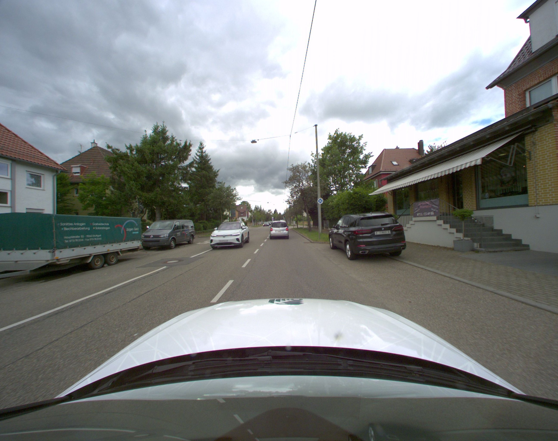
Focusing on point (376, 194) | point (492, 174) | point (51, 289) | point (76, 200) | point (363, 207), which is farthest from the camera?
point (76, 200)

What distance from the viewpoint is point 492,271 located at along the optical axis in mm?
5190

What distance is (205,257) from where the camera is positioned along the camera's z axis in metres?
9.81

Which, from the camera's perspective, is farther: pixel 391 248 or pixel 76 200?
pixel 76 200

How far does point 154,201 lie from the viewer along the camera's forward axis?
22.2 m

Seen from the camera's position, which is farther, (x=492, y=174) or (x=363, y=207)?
(x=363, y=207)

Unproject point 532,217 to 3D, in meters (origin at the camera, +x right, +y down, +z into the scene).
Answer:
(8.52, -0.05, 7.13)

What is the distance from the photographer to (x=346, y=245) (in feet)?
26.6

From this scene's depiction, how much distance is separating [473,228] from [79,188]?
1435 inches

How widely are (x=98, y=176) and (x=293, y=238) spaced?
82.8 ft

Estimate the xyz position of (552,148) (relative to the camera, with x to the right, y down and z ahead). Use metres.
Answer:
(8.48, -2.19, 6.56)

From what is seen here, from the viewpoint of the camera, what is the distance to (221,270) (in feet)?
22.6

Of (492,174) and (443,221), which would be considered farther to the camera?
(492,174)

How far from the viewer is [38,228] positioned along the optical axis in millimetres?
6482

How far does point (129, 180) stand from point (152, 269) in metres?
17.6

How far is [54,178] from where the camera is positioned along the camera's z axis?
56.9ft

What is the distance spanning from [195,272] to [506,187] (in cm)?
1273

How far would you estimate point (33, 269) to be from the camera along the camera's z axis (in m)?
6.46

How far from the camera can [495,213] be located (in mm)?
8317

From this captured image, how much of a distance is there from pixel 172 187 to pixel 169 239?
1155cm

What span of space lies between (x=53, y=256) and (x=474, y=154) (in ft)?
50.6

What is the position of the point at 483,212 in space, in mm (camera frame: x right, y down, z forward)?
(8482, -284, 8814)

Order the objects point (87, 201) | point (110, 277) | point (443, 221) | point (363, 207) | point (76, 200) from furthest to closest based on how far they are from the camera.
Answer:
point (76, 200)
point (87, 201)
point (363, 207)
point (443, 221)
point (110, 277)
